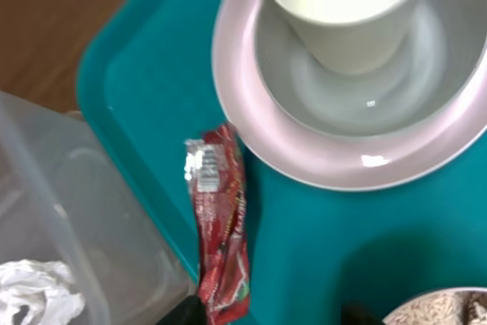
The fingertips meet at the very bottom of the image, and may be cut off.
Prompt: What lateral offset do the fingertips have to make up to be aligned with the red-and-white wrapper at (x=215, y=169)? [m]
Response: Left by 0.038 metres

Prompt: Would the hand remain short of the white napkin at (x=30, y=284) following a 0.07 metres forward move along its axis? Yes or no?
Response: Yes

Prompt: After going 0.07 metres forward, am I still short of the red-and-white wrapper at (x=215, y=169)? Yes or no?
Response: Yes

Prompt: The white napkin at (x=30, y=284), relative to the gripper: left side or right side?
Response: Left

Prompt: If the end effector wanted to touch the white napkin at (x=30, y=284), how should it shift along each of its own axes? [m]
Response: Left by 0.199 metres, down by 0.119 metres, forward by 0.145 metres

